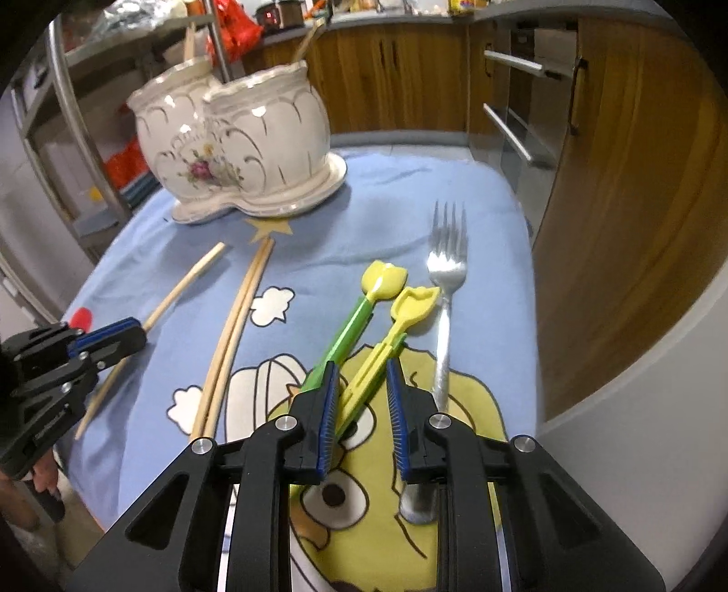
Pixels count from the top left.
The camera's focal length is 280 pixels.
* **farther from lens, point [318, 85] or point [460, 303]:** Point [318, 85]
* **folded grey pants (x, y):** Not found
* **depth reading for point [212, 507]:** 0.048 m
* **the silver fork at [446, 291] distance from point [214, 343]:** 0.140 m
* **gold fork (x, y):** Gold fork not found
